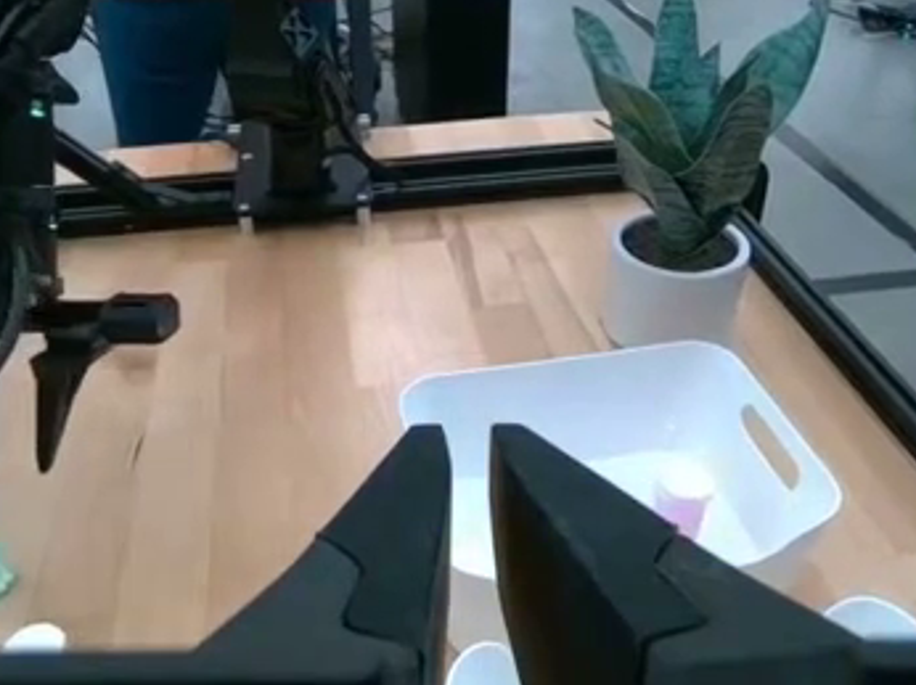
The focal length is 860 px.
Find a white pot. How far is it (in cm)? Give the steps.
Position in the image: (668, 305)
Edge pixels: (609, 277), (741, 294)
Apparent size = √((741 − 609)² + (294 − 277)²) = 133 px
True size ≈ 8.8 cm
Distance = focal length × true size ÷ apparent size = 860 × 8.8 ÷ 133 = 56.9 cm
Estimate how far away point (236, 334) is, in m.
0.648
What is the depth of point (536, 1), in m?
4.013
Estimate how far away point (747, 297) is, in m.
0.665
